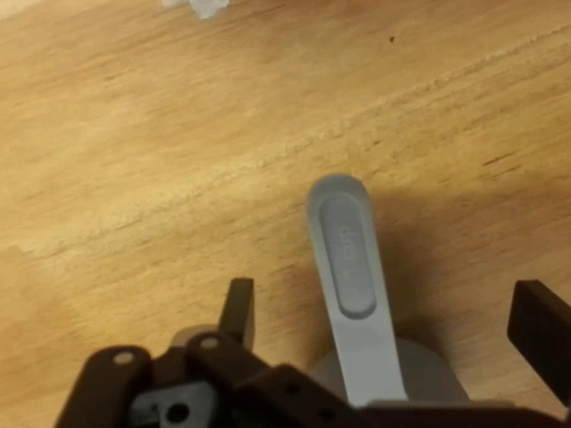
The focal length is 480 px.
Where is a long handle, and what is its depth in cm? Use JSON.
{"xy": [338, 212], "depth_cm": 13.9}
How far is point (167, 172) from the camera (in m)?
0.19
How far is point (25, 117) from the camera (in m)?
0.19
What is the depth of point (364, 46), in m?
0.17
